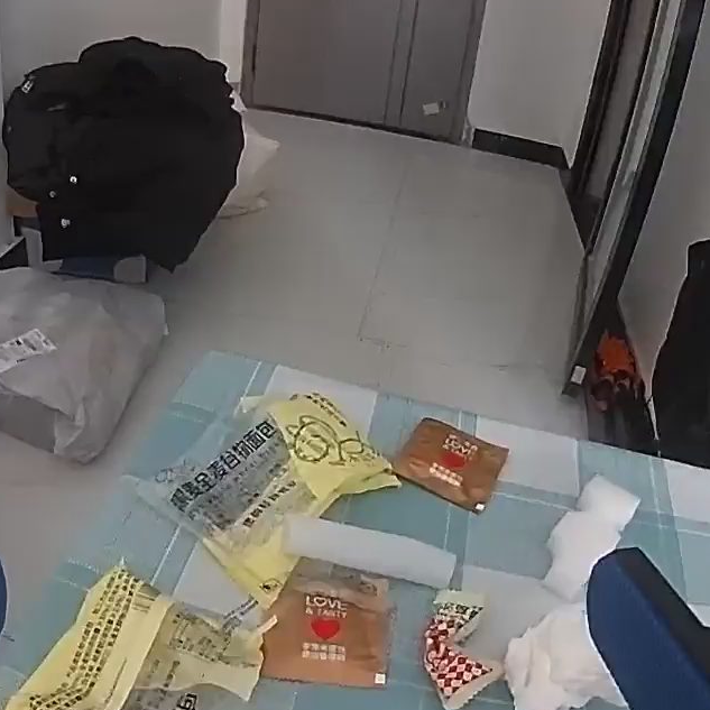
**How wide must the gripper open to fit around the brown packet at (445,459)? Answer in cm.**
6.3

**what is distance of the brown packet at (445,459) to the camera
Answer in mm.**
427

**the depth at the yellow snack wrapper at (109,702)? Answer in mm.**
267

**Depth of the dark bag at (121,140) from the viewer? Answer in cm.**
105.4

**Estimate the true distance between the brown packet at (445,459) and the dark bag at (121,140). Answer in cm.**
83.9

